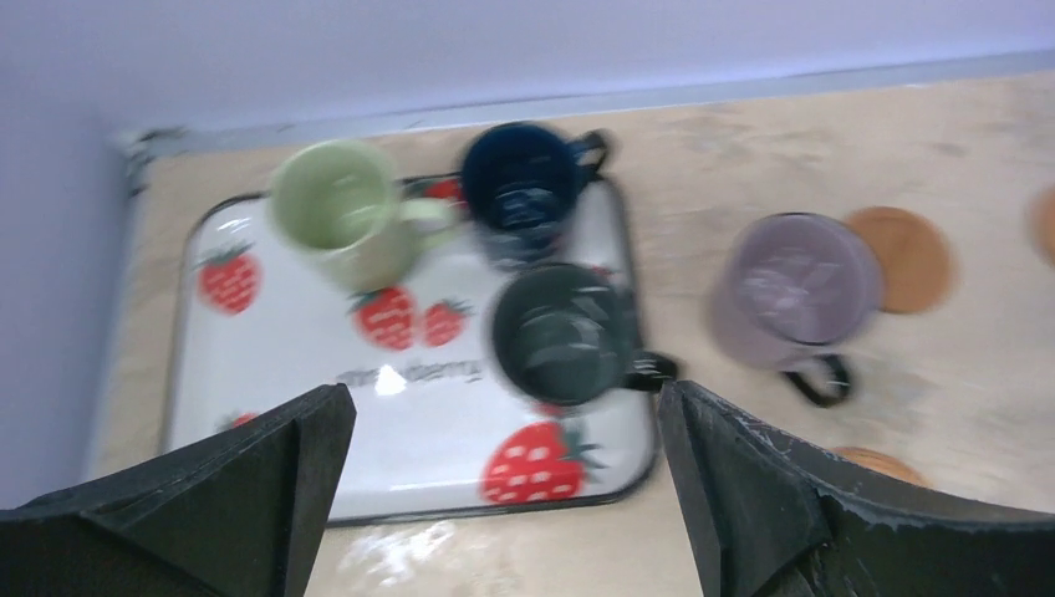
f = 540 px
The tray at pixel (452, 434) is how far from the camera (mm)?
It's 388 millimeters away.
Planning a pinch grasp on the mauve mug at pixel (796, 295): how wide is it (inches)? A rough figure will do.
3 inches, roughly.
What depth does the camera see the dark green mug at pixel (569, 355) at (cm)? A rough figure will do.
40 centimeters or so.
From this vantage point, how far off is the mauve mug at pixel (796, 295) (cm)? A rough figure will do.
I'd estimate 41 centimeters.
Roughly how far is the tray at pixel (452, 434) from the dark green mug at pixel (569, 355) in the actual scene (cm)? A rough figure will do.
Somewhere around 10 centimeters.
